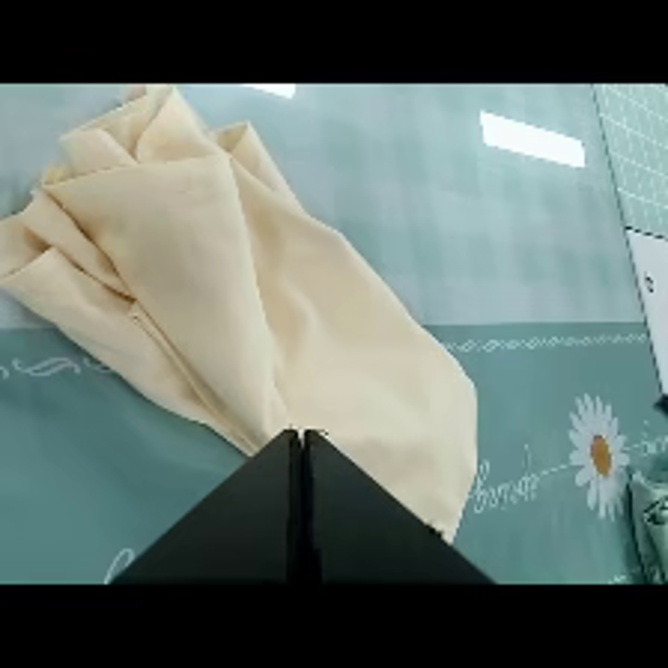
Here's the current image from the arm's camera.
**How far away from the viewer does point (624, 362) sit? No need to be exact.**
Maybe 78 cm.

**depth from camera for point (269, 234)
No need to be exact.**
Close to 46 cm.

**Is distance camera to point (73, 204) smaller than 73 cm?**
Yep.

**what depth is point (559, 445) at
No need to be exact.**
The depth is 65 cm.

**Along the viewing direction, how far away is point (571, 365)? No need to be exact.**
Estimated at 69 cm.

**If I'm looking through this camera, how far away is point (70, 249)? No need to be exact.**
Around 36 cm.

**How far is it from point (269, 234) over to point (383, 293)? No need to be exact.**
About 10 cm apart.

**Depth of point (383, 293) from the viewer? No need to be exact.**
52 cm, roughly.

